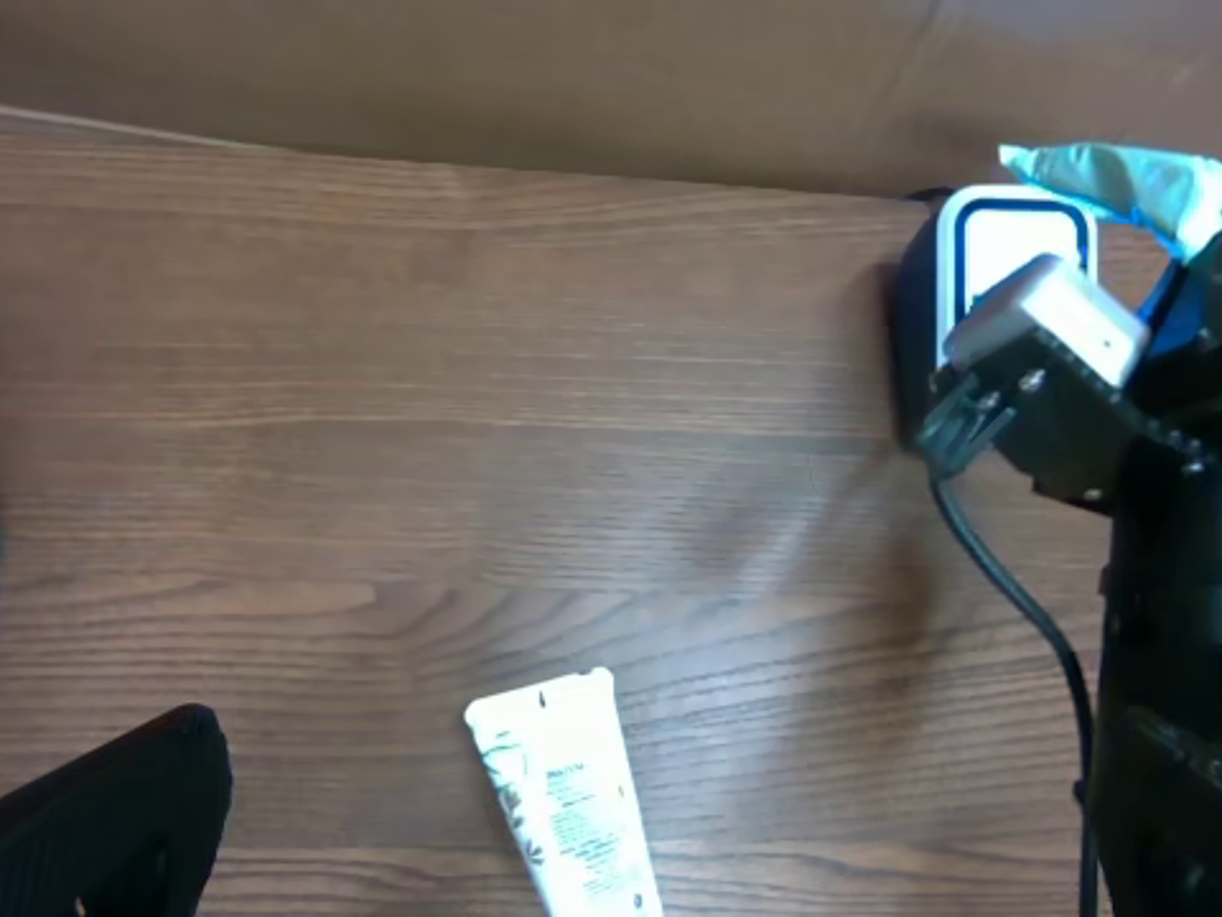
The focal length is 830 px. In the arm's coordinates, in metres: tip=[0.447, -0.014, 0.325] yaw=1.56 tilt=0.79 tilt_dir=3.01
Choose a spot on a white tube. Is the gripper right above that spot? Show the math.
White tube: pixel (546, 727)
Going straight down, the gripper lands at: (563, 743)
Error right in the picture ≈ -0.008 m
Error up in the picture ≈ 0.007 m
Picture right, in the arm's axes = (cos(yaw), sin(yaw)) = (cos(1.56), sin(1.56)) = (0.011, 1.000)
Picture up, in the arm's axes = (-sin(yaw), cos(yaw)) = (-1.000, 0.011)
Move = error right × picture right + error up × picture up = -0.008 × (0.011, 1.000) + 0.007 × (-1.000, 0.011) = (-0.007, -0.008) m
Target = tip + move = (0.447, -0.014) + (-0.007, -0.008) = (0.440, -0.022) m
Distance to move = √((-0.007)² + (-0.008)²) = 0.011 m
Lined up (within 0.02 m)? 0.011 < 0.02, so yes
